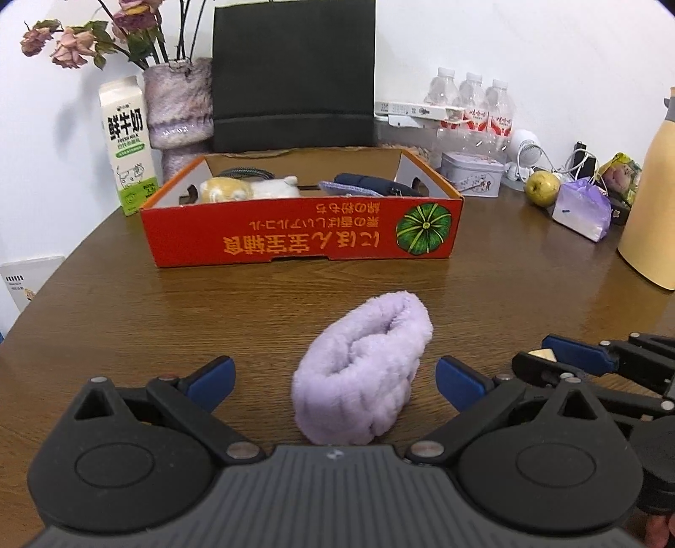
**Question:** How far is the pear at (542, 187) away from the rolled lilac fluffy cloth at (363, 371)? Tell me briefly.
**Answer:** Approximately 20.1 inches.

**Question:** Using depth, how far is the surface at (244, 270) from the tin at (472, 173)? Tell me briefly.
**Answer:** roughly 15.8 inches

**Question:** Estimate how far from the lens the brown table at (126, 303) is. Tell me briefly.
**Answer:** Approximately 10.1 inches.

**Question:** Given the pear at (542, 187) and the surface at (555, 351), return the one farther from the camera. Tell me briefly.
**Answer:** That would be the pear at (542, 187).

